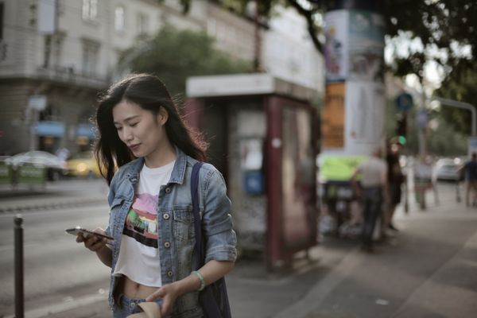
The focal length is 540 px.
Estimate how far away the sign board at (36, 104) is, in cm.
797.3
